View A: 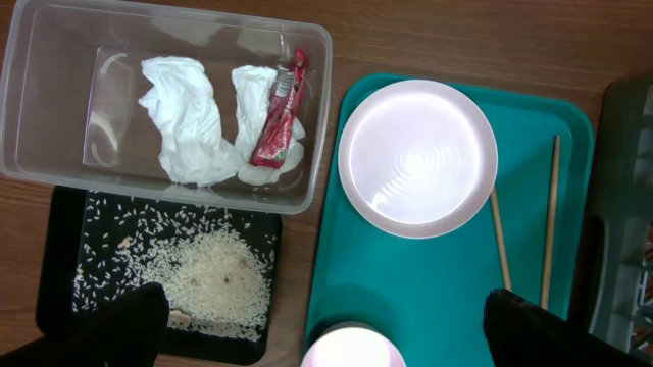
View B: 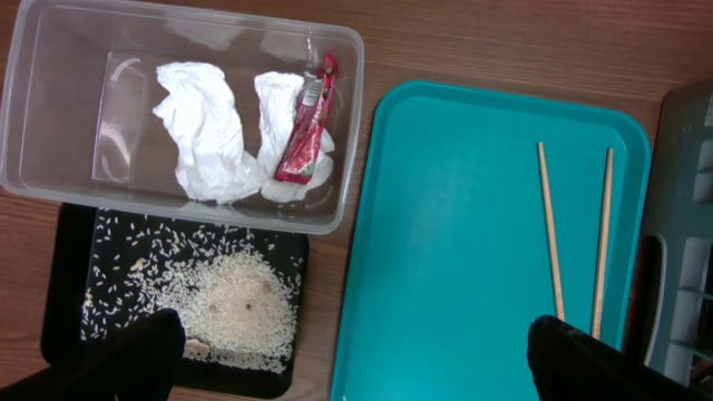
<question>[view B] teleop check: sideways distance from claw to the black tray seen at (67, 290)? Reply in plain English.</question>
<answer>With respect to the gripper tips, the lateral displacement of the black tray seen at (67, 290) is 12.5 inches to the left.</answer>
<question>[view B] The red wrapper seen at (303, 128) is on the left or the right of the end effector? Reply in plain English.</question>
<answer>For alignment with the red wrapper seen at (303, 128), the direction of travel is left.</answer>
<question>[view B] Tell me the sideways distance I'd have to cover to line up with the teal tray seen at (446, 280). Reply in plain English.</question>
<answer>The left/right gap between the gripper fingers and the teal tray seen at (446, 280) measures 3.9 inches to the right.</answer>
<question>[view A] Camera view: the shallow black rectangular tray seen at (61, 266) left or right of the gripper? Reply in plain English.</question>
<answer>Relative to the gripper, the shallow black rectangular tray seen at (61, 266) is on the left.</answer>
